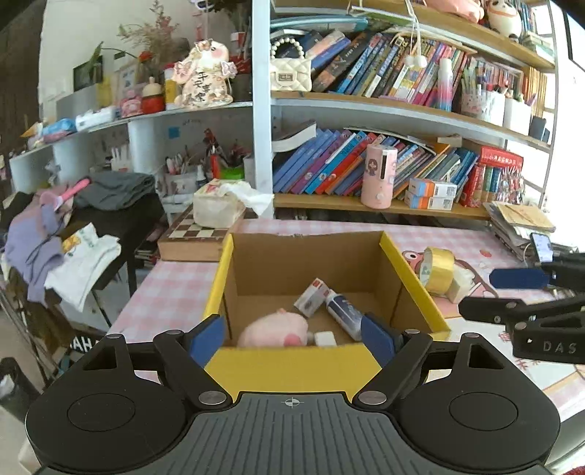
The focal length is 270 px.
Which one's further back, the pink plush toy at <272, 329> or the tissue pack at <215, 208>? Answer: The tissue pack
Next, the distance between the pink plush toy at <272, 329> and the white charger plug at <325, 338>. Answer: Around 8.6 cm
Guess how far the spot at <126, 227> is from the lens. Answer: Around 59.5 cm
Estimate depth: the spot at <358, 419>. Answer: Around 5.1 cm
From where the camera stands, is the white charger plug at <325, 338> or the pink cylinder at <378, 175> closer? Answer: The white charger plug
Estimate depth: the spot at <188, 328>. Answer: Around 38.1 cm
